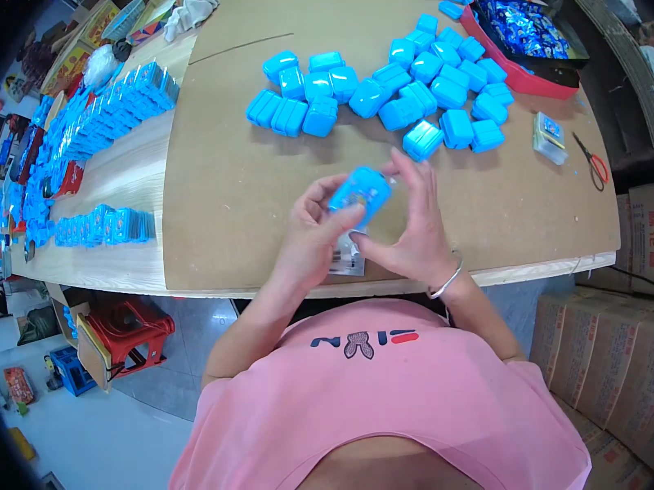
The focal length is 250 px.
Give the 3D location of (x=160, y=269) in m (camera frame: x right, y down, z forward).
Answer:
(-0.323, 0.045, 0.407)

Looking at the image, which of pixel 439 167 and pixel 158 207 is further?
pixel 158 207

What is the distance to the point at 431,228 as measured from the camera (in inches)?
8.90

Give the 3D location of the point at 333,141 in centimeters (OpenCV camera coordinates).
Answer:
(0.8, -16.4, 37.6)

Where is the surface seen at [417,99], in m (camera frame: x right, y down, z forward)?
(0.137, -0.230, 0.327)

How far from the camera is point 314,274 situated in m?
0.265

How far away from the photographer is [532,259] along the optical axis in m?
0.335

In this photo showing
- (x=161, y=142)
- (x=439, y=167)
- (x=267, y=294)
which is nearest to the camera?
(x=267, y=294)

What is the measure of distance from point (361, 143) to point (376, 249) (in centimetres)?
20.4

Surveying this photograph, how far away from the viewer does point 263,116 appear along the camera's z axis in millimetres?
357

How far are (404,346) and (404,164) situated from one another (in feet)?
0.584

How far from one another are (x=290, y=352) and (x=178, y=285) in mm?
288

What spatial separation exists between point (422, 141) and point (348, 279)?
23.2cm

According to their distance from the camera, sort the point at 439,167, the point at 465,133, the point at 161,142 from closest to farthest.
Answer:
the point at 465,133, the point at 439,167, the point at 161,142

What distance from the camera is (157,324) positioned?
1.056 metres

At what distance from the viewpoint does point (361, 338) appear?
0.260 m

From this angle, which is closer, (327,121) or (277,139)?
(327,121)

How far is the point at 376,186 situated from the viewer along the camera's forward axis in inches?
9.34

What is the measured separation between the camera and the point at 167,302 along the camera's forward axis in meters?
1.259

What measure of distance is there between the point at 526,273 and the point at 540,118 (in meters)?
0.314

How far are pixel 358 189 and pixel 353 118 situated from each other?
212 millimetres

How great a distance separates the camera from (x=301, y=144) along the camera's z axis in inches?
15.04
